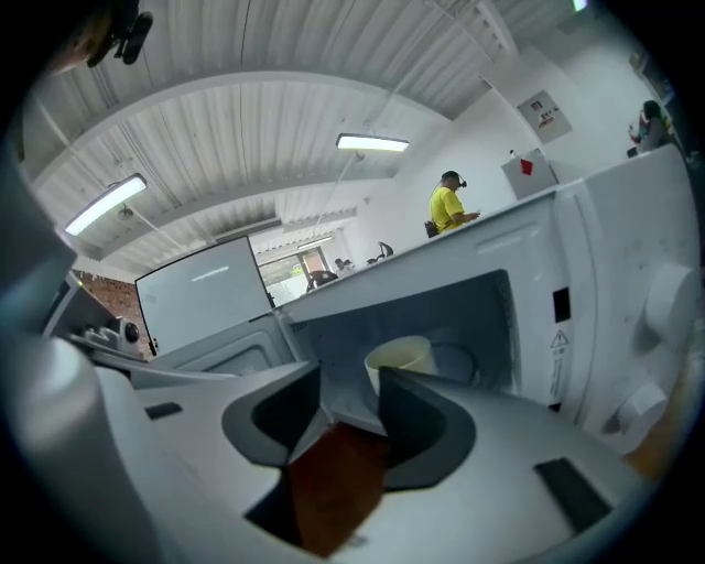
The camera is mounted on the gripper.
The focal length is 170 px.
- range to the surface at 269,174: 7 feet
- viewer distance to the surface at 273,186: 7 feet
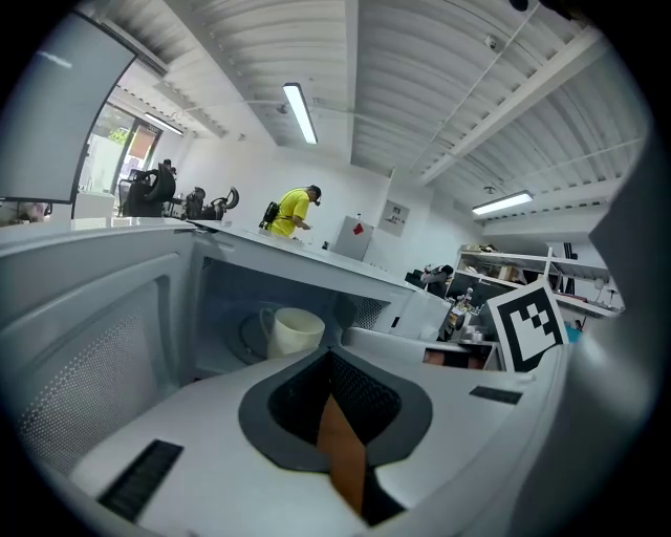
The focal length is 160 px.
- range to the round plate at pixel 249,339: 1 foot
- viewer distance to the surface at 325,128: 7 feet
